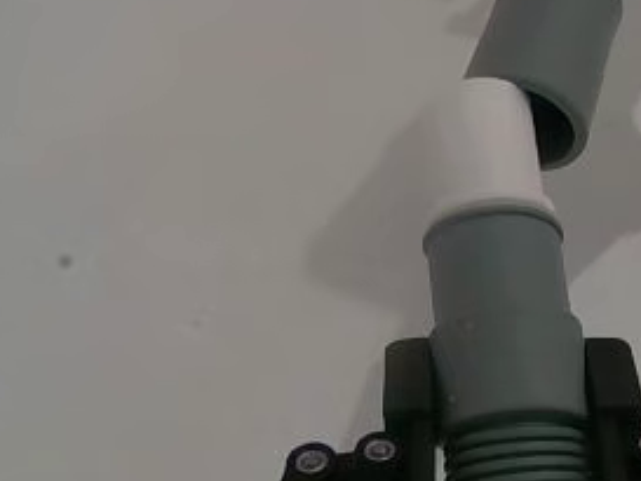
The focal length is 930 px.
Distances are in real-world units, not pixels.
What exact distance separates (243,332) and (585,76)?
158 millimetres

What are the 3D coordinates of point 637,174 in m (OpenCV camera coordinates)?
(0.108, -0.023, 0.303)

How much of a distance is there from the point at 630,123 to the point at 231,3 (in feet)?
0.578

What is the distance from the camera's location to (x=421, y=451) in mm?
137

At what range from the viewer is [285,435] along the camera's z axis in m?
0.272

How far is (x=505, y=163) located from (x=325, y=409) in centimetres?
13.8

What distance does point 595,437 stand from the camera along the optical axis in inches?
5.27

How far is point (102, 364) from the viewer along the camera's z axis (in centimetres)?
29.7

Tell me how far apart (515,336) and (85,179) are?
0.783 ft

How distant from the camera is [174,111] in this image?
14.31 inches

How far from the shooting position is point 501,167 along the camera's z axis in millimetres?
155

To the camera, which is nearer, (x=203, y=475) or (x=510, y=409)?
(x=510, y=409)

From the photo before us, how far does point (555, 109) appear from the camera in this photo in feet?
0.555

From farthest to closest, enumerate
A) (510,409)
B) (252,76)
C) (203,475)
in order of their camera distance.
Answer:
(252,76) > (203,475) > (510,409)

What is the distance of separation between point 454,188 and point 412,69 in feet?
0.692

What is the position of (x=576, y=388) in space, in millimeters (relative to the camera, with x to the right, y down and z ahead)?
(39, 23, 137)

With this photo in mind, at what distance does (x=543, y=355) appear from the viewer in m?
0.139

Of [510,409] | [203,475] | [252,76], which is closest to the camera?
[510,409]

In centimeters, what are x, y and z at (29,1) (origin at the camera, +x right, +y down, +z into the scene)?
(-12.1, -10.1, 41.8)

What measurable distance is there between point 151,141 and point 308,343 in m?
0.111

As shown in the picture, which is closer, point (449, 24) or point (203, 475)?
point (203, 475)

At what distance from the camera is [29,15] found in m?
0.412
